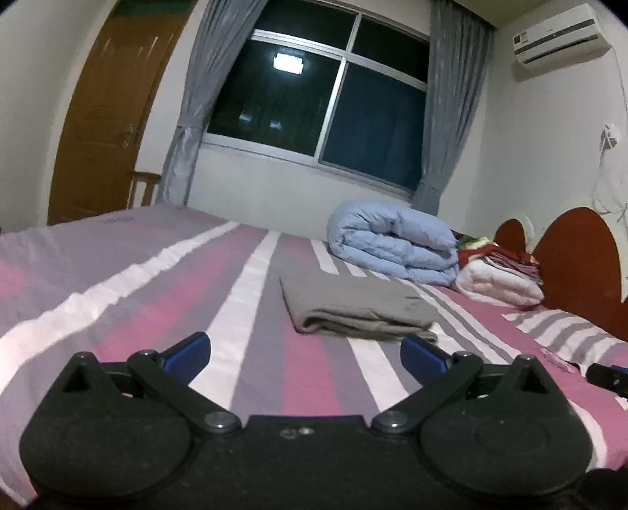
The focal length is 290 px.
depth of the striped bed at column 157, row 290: 16.5in
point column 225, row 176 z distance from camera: 71.4in
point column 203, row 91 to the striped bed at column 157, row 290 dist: 66.5in
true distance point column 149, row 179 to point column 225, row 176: 21.0in
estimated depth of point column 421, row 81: 72.6in
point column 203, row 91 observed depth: 60.5in
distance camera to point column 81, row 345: 9.2in
